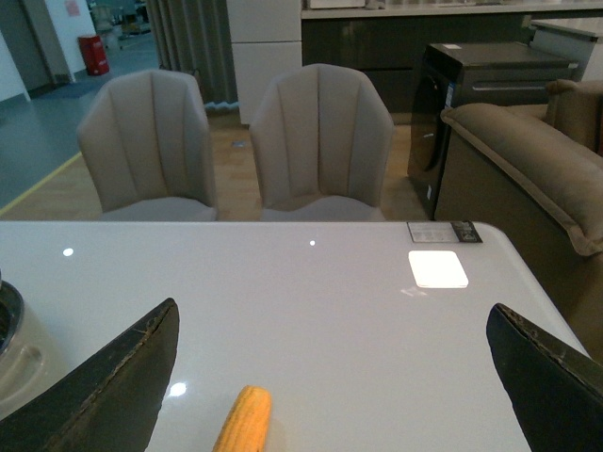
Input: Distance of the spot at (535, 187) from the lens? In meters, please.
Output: 1.108
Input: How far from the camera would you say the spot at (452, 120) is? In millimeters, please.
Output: 1691
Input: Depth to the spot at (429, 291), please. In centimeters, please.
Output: 63.4
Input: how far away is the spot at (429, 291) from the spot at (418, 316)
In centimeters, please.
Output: 6.6
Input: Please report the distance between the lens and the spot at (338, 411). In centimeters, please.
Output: 44.6
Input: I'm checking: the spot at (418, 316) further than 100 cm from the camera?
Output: no
